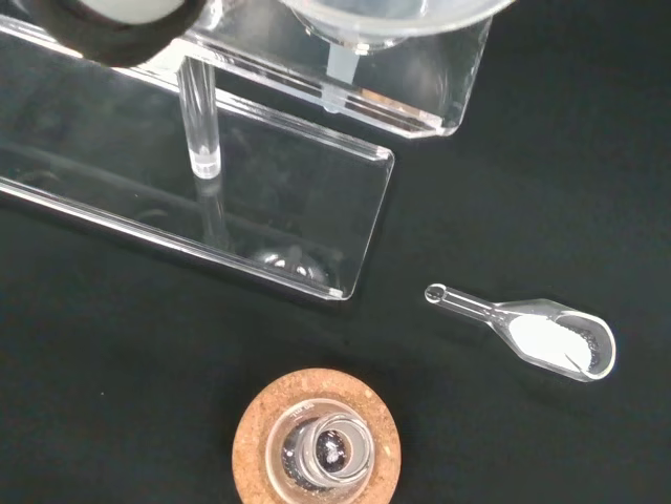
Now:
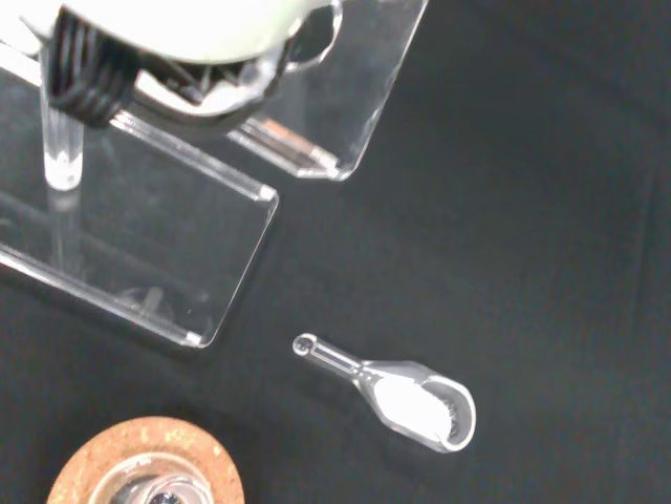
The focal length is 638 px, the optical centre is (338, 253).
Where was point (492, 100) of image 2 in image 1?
[604, 21]
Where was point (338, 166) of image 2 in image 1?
[444, 124]
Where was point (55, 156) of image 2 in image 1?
[197, 151]
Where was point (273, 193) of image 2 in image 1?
[388, 152]
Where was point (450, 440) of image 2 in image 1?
[591, 370]
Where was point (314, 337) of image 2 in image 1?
[443, 286]
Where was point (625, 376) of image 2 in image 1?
out of view
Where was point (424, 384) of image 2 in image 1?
[558, 320]
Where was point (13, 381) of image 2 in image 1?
[191, 346]
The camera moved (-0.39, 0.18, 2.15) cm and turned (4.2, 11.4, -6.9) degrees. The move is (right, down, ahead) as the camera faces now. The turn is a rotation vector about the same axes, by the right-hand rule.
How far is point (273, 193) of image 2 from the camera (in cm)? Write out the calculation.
Same point in image 1: (388, 152)
Lens distortion: small
Without the rotation = (388, 152) rotated by (-4.2, -11.4, 6.9) degrees = (270, 198)
Shift in y = 198 - 193 = 5 px, too small to triangulate
Estimated depth ≈ 35.8 cm
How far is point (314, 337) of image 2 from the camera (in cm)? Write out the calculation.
Same point in image 1: (443, 286)
Lens distortion: small
Without the rotation = (443, 286) rotated by (-4.2, -11.4, 6.9) degrees = (308, 337)
Shift in x = 308 - 314 = -6 px, too small to triangulate
Estimated depth ≈ 33.9 cm
